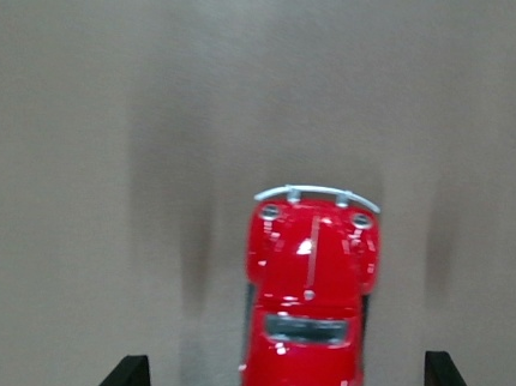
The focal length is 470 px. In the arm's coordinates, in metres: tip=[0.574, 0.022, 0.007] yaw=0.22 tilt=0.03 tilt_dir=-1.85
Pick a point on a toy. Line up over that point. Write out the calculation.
Toy: at (313, 247)
Where the gripper would land: (290, 363)
Gap right in the image ≈ 0.009 m
Gap up in the image ≈ 0.044 m
Image right, in the arm's axes = (cos(yaw), sin(yaw)) = (cos(0.22), sin(0.22)) = (0.976, 0.218)
Image up, in the arm's axes = (-sin(yaw), cos(yaw)) = (-0.218, 0.976)
Move = gap right × image right + gap up × image up = 0.009 × (0.976, 0.218) + 0.044 × (-0.218, 0.976) = (-0.001, 0.045) m
New position = tip + move = (0.574, 0.022) + (-0.001, 0.045) = (0.573, 0.067) m
Distance to move = √((-0.001)² + 0.045²) = 0.045 m
Lined up before moving (within 0.02 m)? 0.045 ≥ 0.02, so no
